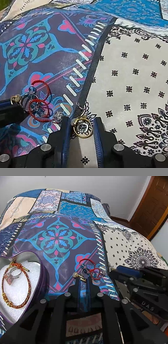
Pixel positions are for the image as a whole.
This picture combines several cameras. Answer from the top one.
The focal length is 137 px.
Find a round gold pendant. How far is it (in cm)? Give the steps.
Pixel: (82, 128)
Opposite edges: (78, 117), (87, 138)
Apparent size = √((87 - 78)² + (138 - 117)²) = 23 px
True size ≈ 2.2 cm
Distance = focal length × true size / apparent size = 137 × 2.2 / 23 = 13.1 cm
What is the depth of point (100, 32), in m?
0.165
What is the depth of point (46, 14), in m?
0.220
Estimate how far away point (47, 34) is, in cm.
17.8
